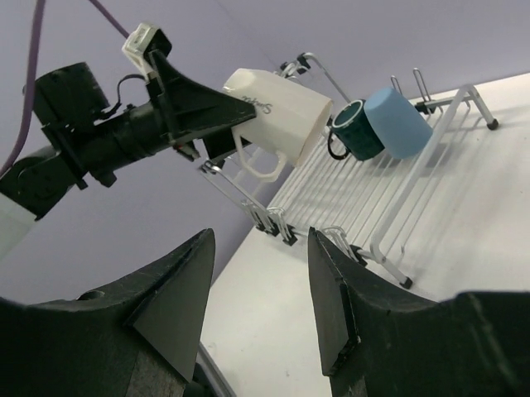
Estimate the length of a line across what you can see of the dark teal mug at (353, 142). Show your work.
True span ≈ 10.3 cm
Edge pixels: (340, 112), (361, 160)
Span in pixels = √((361 - 340)² + (160 - 112)²) = 52 px
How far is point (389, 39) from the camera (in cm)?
64.3
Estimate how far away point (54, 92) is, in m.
0.333
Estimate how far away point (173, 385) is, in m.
0.091
